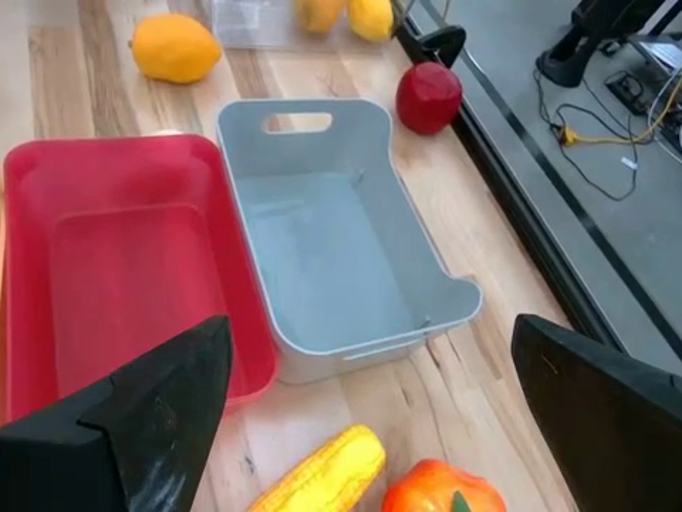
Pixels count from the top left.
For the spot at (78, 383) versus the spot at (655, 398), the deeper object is the spot at (78, 383).
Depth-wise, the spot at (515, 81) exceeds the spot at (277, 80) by one hundred eighty-two centimetres.
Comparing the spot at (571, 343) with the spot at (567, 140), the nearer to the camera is the spot at (571, 343).
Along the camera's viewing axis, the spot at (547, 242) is forty-three centimetres out.
